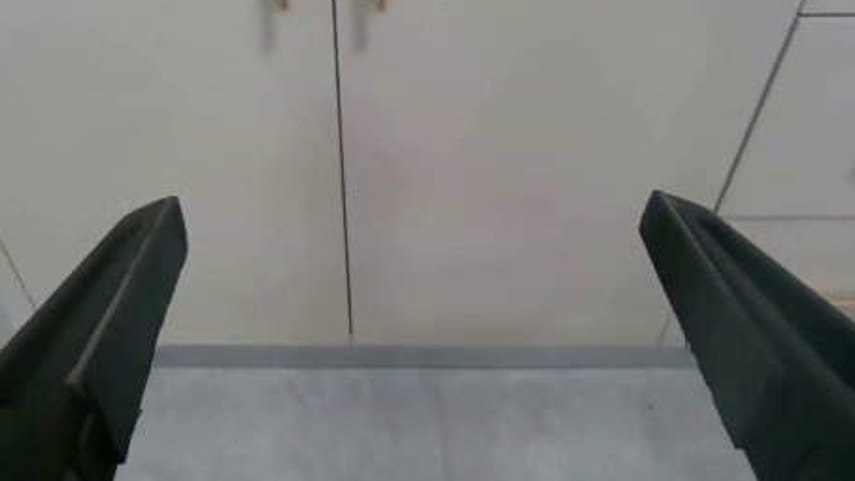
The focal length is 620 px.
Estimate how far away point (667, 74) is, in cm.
57.2
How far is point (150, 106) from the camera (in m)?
0.59
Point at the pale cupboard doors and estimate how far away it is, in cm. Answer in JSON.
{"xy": [525, 123], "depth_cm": 60.5}
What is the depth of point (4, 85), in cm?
57.7
